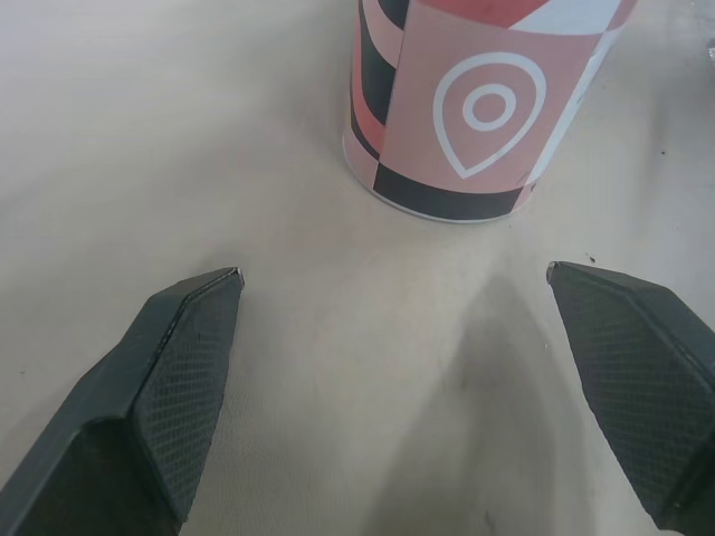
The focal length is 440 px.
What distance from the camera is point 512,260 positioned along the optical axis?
0.390ft

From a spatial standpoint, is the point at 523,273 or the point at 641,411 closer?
the point at 641,411

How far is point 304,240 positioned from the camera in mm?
118

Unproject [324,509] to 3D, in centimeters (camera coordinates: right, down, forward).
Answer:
(-0.7, 4.6, 8.3)

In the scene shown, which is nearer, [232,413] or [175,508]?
[175,508]

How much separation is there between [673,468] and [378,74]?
94 millimetres

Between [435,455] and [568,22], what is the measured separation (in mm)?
89

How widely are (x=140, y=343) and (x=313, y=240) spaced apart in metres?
0.061

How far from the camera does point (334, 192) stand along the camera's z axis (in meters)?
0.129

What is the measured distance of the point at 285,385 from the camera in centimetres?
9.6

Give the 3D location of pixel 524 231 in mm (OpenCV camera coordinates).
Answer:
(47, -10, 126)

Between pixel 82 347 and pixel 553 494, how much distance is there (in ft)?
0.341

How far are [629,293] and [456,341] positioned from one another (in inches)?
1.61

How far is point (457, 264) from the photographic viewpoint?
0.117 meters

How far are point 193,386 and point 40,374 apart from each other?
0.044 meters

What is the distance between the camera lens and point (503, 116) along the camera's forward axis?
9.9 cm

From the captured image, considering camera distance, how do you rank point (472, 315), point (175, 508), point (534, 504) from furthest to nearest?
point (472, 315) > point (534, 504) > point (175, 508)

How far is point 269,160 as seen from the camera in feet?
0.443

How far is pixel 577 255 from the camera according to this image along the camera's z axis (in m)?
0.121

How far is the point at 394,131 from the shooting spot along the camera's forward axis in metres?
0.110

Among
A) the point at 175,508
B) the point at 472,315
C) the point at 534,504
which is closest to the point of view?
the point at 175,508

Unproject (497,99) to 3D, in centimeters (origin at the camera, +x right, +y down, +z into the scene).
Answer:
(3.0, -3.7, 9.6)

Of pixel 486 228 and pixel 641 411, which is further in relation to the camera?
pixel 486 228
